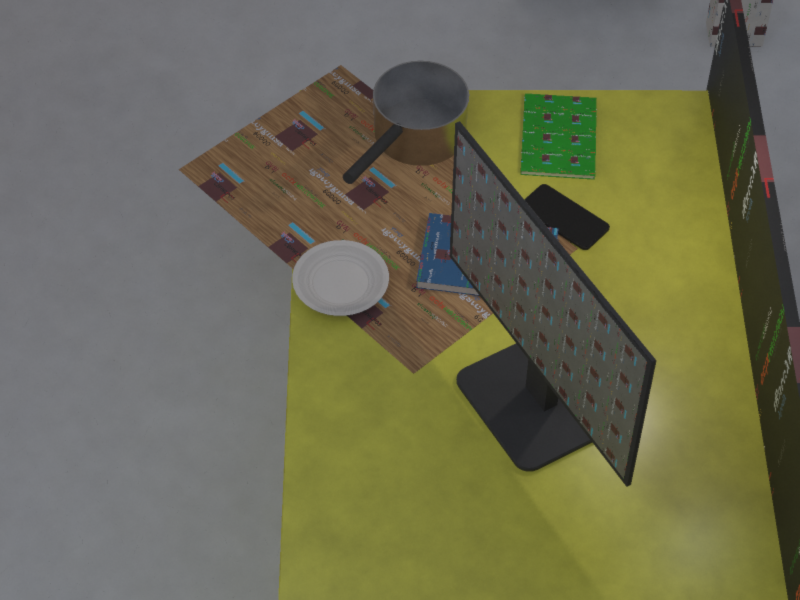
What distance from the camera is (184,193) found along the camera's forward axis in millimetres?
3924

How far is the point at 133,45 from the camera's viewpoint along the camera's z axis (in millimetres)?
4213

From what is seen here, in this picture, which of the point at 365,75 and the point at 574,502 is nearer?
the point at 574,502

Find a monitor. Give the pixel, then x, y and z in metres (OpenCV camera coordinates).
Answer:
[553,325], at (0.226, 0.038, 2.595)

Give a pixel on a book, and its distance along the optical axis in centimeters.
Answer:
(559, 136), 316.2 centimeters

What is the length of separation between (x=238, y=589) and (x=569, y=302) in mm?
1113

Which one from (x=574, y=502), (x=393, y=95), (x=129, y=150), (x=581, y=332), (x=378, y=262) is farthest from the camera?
(x=129, y=150)

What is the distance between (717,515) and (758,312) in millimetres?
341

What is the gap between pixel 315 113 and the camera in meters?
3.207

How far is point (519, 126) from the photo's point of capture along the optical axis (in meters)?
3.191

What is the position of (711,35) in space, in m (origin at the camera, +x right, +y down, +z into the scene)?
(0.741, -0.629, 4.194)

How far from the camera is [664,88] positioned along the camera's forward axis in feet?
13.565

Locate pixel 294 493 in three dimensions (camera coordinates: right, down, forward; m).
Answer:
(-0.162, 0.297, 2.711)

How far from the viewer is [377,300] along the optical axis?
2.920 meters

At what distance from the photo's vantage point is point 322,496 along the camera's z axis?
2.708 meters

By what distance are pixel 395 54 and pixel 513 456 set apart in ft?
5.529

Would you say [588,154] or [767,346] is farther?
[588,154]

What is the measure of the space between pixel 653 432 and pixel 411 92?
0.819 meters

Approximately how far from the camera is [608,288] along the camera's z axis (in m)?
2.962
